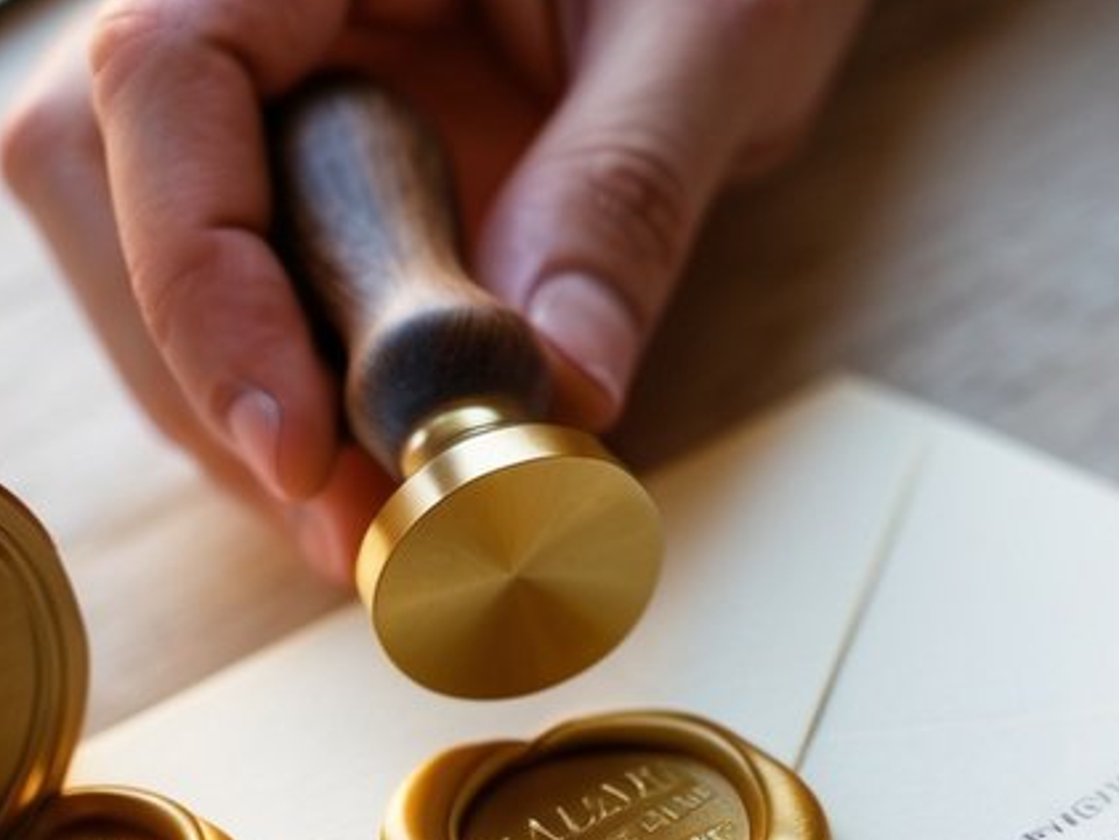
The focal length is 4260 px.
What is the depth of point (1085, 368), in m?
0.458
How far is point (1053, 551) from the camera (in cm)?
40.6
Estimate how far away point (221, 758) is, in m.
0.383
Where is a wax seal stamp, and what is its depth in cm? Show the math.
Pixel: (455, 418)
Edges: (320, 83), (551, 684)
Size in pixels = √((551 - 320)² + (684 - 83)²) = 644 px
Actual size ≈ 5.7 cm
Distance = focal length × actual size / size in pixels = 4260 × 5.7 / 644 = 37.7 cm
